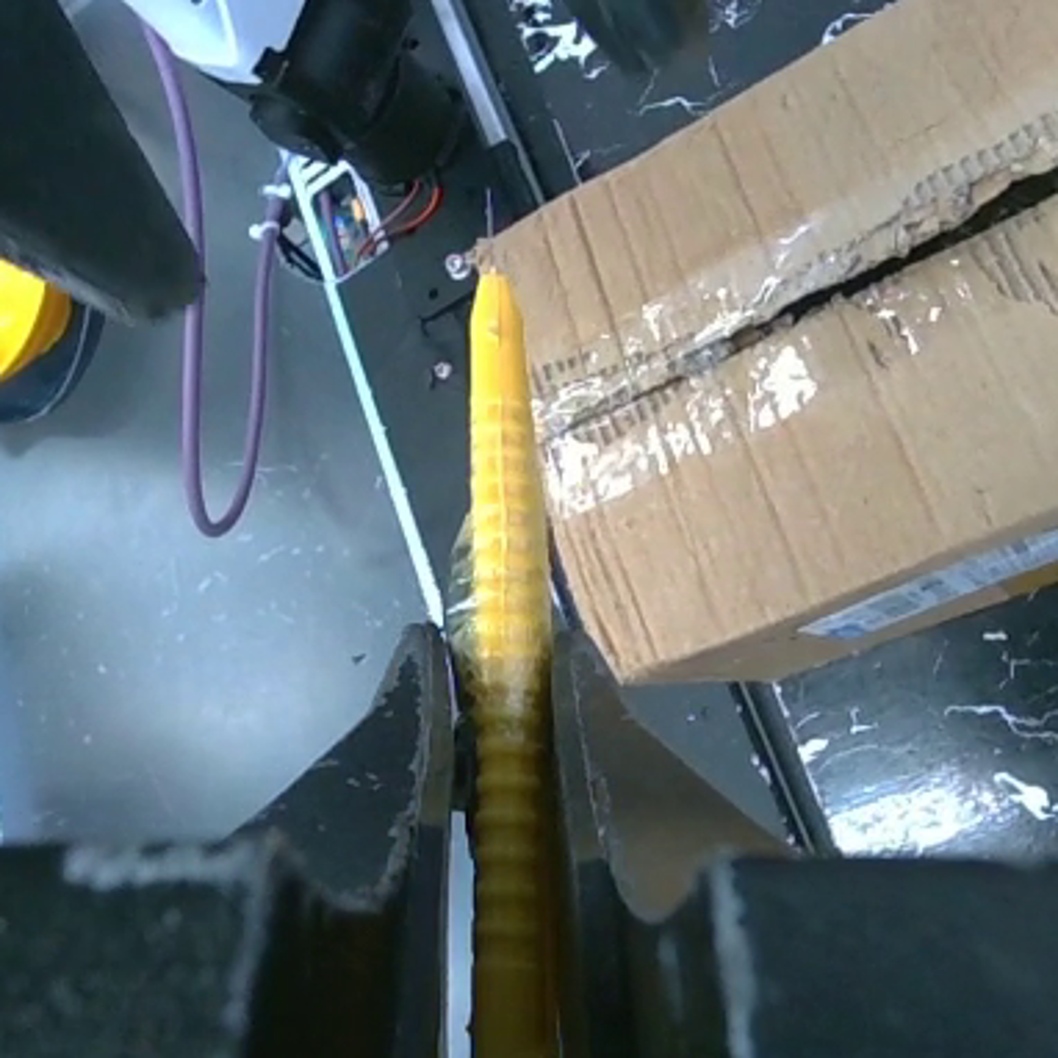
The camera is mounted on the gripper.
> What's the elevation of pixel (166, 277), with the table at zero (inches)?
Pixel (166, 277) is 14.8 inches above the table.
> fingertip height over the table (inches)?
The tool tip's height over the table is 13.3 inches.
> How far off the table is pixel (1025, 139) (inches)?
Measured up from the table, pixel (1025, 139) is at 7.5 inches.
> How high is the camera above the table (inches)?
The camera is 18.5 inches above the table.
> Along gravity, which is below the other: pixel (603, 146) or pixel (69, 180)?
The one that's lower is pixel (603, 146).
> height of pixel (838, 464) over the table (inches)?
Pixel (838, 464) is 7.0 inches above the table.
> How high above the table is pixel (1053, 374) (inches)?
Pixel (1053, 374) is 7.0 inches above the table.
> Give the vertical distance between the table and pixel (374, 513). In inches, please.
Relative to the table, the height of pixel (374, 513) is 0.0 inches.
